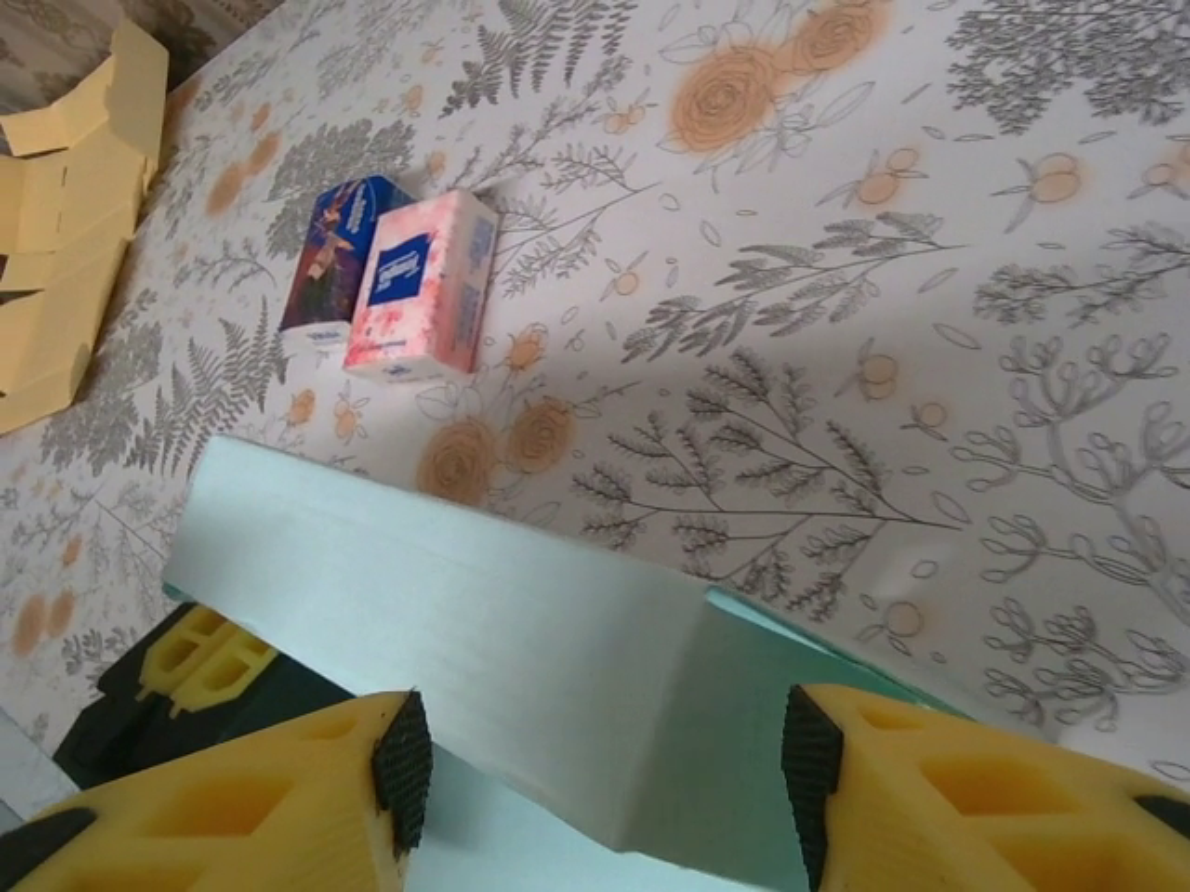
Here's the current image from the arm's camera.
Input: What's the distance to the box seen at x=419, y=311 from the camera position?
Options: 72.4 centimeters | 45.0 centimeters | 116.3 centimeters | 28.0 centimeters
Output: 28.0 centimeters
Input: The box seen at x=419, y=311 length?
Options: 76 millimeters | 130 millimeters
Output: 76 millimeters
